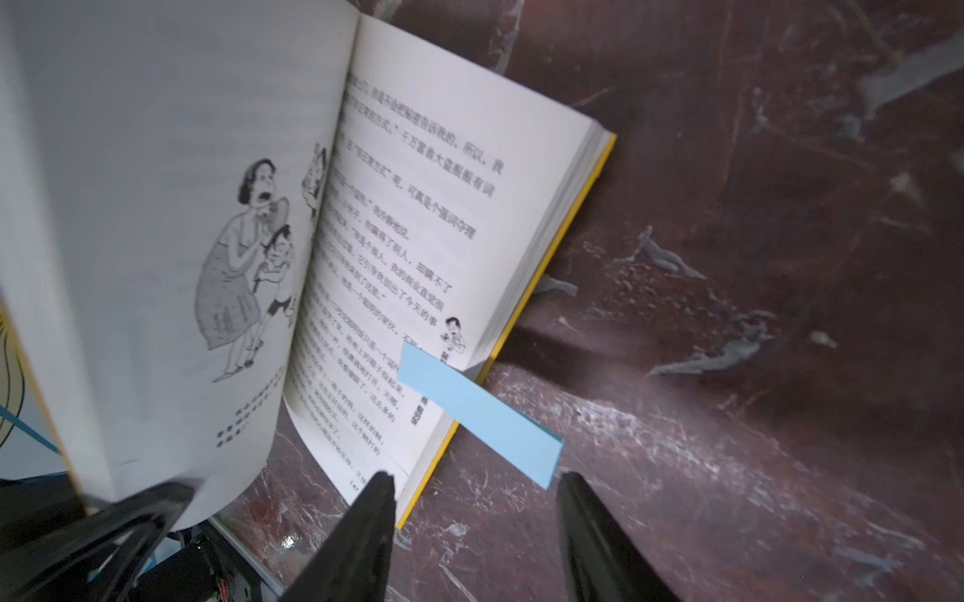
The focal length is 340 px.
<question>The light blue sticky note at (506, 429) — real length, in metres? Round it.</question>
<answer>0.07 m.</answer>
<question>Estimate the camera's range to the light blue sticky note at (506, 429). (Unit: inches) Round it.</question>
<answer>5 in.</answer>
